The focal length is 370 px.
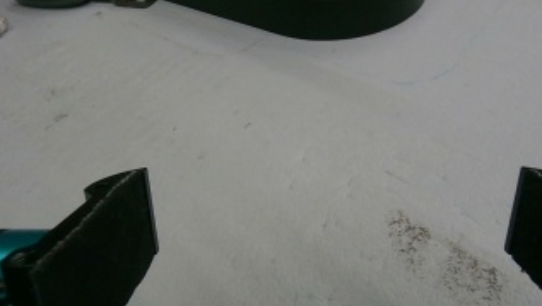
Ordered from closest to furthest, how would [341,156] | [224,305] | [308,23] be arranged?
[224,305] < [341,156] < [308,23]

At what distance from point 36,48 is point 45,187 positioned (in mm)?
170

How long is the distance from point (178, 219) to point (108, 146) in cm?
7.6

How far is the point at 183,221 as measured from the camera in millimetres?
176

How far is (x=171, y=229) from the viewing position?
174 millimetres

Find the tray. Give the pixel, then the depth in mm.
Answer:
[288, 2], 259 mm

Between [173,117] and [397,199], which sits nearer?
[397,199]

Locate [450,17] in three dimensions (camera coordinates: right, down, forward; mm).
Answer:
(131, -98, 266)

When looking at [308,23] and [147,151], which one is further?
[308,23]

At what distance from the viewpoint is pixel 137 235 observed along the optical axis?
8.5 centimetres

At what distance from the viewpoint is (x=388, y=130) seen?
7.76 inches

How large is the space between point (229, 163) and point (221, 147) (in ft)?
0.044

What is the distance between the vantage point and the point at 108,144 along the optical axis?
0.222 m

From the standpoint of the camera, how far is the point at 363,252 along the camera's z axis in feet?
0.496

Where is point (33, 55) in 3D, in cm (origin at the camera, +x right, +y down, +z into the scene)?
(-19.1, -7.8, 31.2)

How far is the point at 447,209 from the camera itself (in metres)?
0.159

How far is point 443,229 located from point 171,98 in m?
0.178

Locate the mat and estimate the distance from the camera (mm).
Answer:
[448,262], 143 mm

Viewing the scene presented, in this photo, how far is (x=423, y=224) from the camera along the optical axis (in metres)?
0.156
